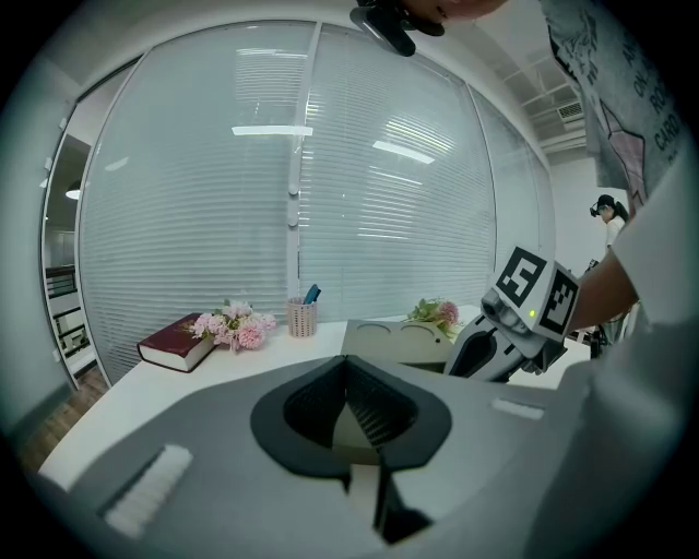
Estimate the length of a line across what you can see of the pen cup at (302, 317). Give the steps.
Real size ≈ 7.7 cm
Opposite edges: (287, 317), (316, 317)
Size in the image = 316 - 287 = 29 px
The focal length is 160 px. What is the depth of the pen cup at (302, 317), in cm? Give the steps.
Distance from the camera = focal length * real size / size in the image = 160 * 7.7 / 29 = 42.5 cm
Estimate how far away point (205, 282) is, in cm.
42.0
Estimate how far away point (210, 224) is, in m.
0.403
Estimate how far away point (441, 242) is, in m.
0.663
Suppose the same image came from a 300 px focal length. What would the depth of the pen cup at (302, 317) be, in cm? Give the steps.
Distance from the camera = focal length * real size / size in the image = 300 * 7.7 / 29 = 79.7 cm
